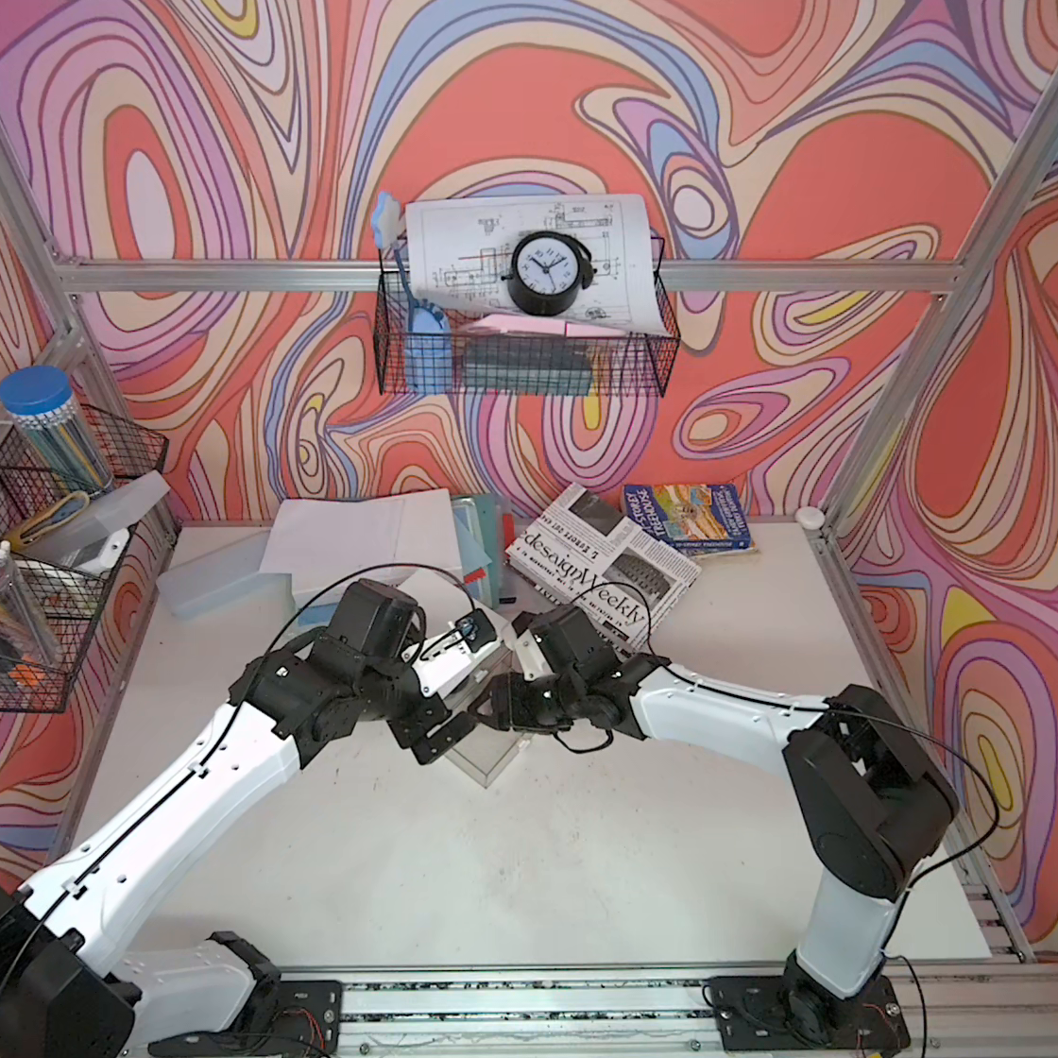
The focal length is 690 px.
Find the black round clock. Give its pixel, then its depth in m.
(549, 270), 0.812 m
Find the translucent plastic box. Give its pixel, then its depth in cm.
(212, 569), 116.1 cm
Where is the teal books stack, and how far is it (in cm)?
(487, 556), 111.5 cm
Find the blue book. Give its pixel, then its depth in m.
(706, 518), 1.165 m
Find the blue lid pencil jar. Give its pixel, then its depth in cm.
(39, 398), 70.3 cm
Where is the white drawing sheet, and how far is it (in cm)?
(458, 249), 85.3 cm
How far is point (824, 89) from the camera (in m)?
0.782
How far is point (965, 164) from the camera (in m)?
0.826
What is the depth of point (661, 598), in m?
1.049
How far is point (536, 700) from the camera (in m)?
0.803
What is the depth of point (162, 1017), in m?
0.528
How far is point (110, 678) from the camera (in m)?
1.074
